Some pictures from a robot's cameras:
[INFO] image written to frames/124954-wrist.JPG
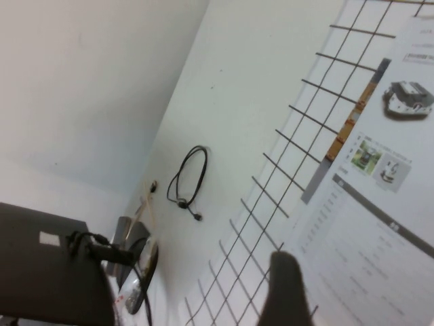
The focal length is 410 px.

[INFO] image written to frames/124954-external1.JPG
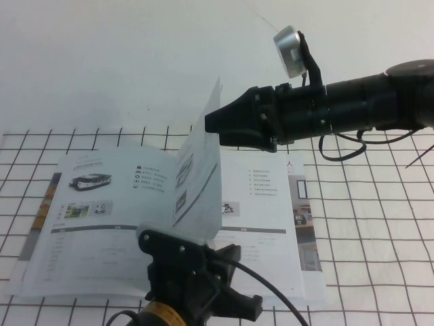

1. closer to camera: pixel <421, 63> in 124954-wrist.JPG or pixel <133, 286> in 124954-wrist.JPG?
pixel <421, 63> in 124954-wrist.JPG
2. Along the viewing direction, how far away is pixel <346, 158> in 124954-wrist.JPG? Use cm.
44.7 centimetres
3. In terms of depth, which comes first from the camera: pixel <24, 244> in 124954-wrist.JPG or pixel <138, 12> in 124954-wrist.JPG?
pixel <24, 244> in 124954-wrist.JPG
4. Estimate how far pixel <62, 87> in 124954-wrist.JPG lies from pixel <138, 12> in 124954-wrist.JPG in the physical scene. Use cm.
30.8 centimetres
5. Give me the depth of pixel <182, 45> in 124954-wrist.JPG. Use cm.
121.7 centimetres
